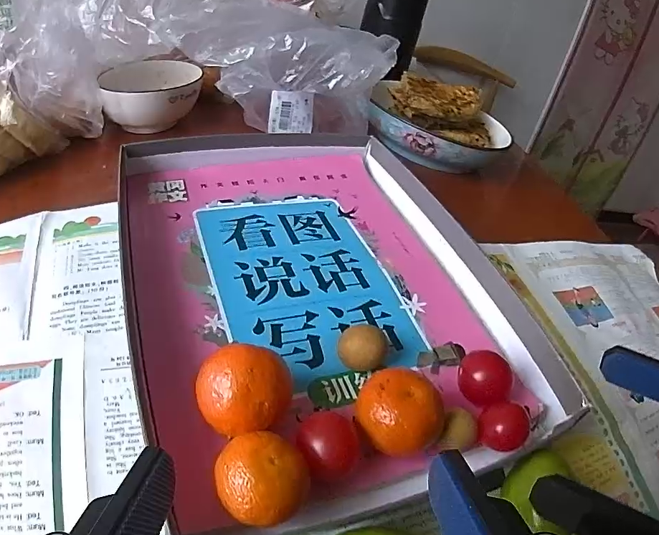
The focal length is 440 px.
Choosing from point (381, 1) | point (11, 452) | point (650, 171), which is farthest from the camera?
point (650, 171)

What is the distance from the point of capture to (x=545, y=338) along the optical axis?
9.73 inches

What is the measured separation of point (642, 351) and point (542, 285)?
120 millimetres

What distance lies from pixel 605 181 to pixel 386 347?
241.1 cm

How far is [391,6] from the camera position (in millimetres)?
649

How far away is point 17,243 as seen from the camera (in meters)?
0.274

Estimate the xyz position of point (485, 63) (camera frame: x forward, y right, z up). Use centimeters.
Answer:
(137.6, 54.5, 73.3)

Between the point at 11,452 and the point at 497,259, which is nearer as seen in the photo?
the point at 11,452

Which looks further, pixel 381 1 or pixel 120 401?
pixel 381 1

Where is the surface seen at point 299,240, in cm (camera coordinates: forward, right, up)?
(31.5, -2.1, 1.9)

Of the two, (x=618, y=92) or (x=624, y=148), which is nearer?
(x=618, y=92)

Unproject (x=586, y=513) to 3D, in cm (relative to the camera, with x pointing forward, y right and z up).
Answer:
(10.4, 8.2, -7.1)

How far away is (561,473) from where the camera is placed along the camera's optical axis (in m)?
0.177

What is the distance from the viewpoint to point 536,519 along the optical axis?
163mm

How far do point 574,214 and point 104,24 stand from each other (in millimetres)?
564

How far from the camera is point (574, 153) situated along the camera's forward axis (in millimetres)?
1829

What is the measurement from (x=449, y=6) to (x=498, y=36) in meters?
0.238

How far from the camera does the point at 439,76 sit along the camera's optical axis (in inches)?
52.36

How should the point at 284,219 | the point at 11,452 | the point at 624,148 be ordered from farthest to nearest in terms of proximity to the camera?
1. the point at 624,148
2. the point at 284,219
3. the point at 11,452

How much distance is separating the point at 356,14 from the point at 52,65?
22.84 inches

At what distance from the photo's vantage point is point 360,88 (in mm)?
393

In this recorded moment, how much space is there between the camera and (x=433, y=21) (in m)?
1.214

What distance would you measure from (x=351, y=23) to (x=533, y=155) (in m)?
1.311
